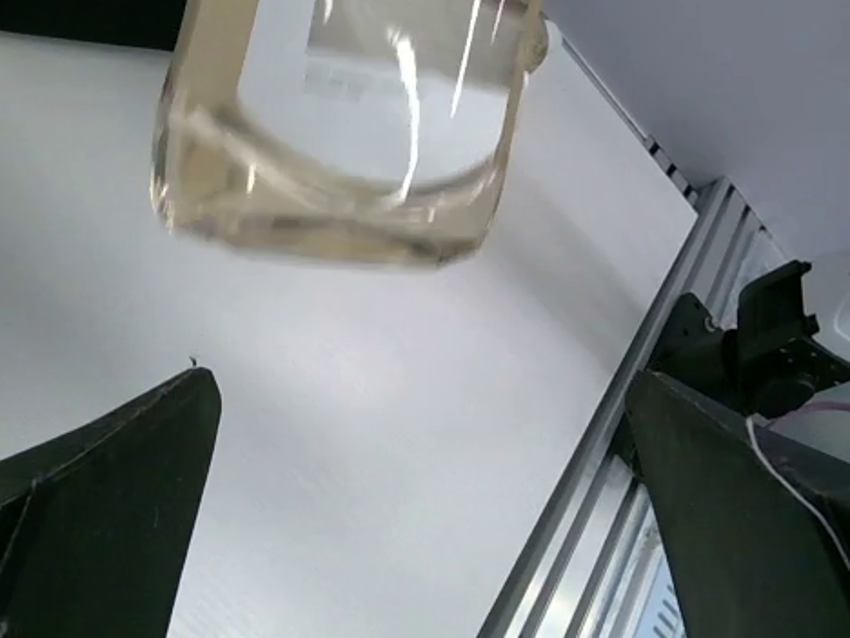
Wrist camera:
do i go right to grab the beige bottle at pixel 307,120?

Nope

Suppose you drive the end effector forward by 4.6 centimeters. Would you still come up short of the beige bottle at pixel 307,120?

Yep

